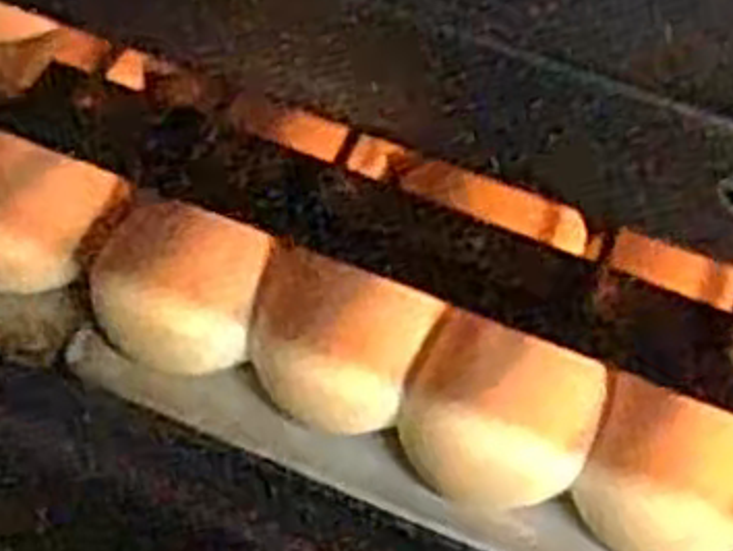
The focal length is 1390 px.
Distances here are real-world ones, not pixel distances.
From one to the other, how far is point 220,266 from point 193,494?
0.432 ft

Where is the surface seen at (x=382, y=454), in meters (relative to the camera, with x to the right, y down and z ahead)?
(0.007, 0.083, 0.642)

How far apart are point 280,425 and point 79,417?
0.317ft

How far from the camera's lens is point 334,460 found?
0.643m

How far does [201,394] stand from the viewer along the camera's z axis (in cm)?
65.2

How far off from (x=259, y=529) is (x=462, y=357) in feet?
0.428

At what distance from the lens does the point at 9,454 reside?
55.5 cm

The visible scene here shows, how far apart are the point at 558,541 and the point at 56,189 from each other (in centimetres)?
28.6

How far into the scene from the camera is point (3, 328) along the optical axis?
2.226ft

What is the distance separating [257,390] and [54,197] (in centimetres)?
13.4

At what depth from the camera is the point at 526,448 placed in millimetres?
612

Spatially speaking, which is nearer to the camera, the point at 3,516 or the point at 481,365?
the point at 3,516

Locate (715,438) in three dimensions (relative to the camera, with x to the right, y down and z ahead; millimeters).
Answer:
(151, 71, 608)

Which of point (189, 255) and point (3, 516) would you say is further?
point (189, 255)

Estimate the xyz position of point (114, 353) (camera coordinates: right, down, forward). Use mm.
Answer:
(-120, 37, 656)

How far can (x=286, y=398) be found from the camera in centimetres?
64.5

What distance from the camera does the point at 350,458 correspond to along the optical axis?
642 millimetres

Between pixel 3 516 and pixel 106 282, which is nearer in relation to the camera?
pixel 3 516

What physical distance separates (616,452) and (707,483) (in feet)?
0.133

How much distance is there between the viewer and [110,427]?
23.43 inches

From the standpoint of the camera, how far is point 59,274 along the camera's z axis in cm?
67.1
